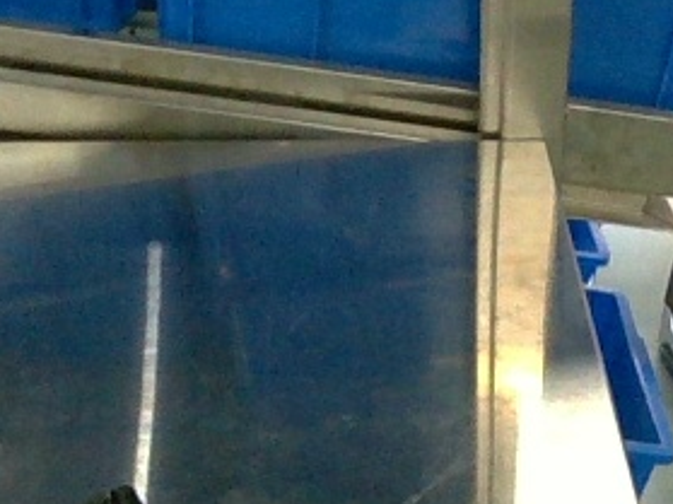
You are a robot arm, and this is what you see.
From the camera, how far is pixel [546, 42]?
Answer:
27.7 in
What depth does the camera see pixel [300, 92] at?
Answer:
31.3 in
Which has more distance from the camera: pixel [447, 449] or pixel [592, 61]?
Answer:
pixel [592, 61]
Guess how far pixel [534, 157] is from the lens.
Answer:
28.2 in
I need to know if pixel [223, 92] is closer than 20 in to the camera. Return a boolean.
Answer:
false
Along the viewing direction, how far away is pixel [104, 116]?
Answer:
30.8 in
Find the real distance, not the image one, between pixel [534, 157] and pixel [592, 61].
Answer:
5.2 in
I'd like to know the distance between pixel [223, 92] and pixel [447, 449].
Answer:
17.8 in
